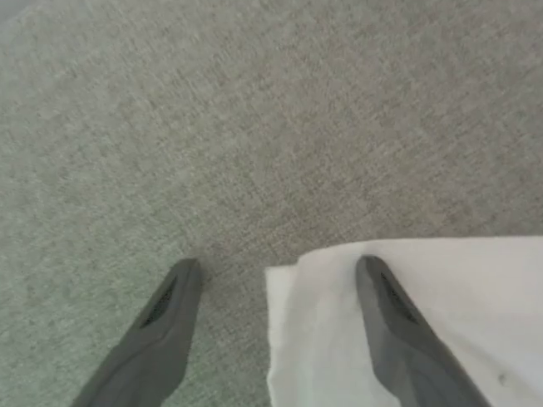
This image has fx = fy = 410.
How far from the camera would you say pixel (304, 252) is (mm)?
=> Roughly 109 mm from the viewpoint.
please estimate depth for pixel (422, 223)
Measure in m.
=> Looks like 0.102 m.
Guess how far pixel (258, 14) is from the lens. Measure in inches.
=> The camera is 4.6 in from pixel (258, 14).
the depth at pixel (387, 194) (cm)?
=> I'd say 10.6 cm.
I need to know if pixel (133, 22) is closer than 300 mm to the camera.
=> yes
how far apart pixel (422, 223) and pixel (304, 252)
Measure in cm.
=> Around 3.1 cm, point to point.
